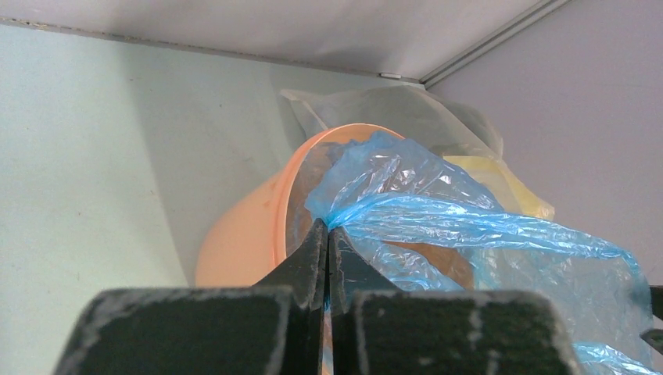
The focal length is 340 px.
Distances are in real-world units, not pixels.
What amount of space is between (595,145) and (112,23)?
875mm

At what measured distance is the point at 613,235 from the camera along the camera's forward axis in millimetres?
675

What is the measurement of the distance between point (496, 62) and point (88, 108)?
32.91 inches

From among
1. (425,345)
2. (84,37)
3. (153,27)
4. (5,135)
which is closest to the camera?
(425,345)

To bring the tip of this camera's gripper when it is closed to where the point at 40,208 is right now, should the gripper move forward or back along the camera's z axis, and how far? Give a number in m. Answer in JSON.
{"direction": "forward", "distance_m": 0.190}

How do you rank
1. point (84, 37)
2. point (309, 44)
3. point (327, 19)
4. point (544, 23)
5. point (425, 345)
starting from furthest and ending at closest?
point (544, 23) > point (309, 44) > point (327, 19) > point (84, 37) > point (425, 345)

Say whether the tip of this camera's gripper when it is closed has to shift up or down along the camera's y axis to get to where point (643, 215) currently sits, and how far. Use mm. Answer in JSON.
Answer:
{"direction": "down", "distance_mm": 33}

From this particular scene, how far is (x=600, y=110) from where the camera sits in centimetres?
67.9

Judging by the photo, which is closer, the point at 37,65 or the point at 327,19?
the point at 37,65

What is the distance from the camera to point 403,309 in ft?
0.108

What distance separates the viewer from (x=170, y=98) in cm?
45.9

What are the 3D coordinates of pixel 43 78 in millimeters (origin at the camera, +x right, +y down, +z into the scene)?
(-327, -124, 375)

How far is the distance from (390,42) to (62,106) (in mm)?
573

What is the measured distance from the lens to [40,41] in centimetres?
38.4

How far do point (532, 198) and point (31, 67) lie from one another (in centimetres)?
66.3

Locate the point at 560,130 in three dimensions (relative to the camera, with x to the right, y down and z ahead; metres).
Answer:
(0.498, -0.127, 0.730)

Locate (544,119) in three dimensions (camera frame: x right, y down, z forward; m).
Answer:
(0.476, -0.157, 0.750)

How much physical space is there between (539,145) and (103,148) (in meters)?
0.829

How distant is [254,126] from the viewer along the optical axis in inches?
20.97

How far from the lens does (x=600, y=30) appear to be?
673 millimetres

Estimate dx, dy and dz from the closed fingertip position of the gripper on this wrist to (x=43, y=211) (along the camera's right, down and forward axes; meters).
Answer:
(-0.295, 0.005, 0.191)

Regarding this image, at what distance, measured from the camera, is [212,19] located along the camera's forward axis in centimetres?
47.5

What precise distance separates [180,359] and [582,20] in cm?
92.6

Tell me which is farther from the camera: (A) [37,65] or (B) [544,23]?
(B) [544,23]

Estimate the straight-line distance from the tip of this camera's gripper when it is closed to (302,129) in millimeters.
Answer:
462

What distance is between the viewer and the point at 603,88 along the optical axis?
67.3 centimetres

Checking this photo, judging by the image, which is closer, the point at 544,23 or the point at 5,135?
the point at 5,135
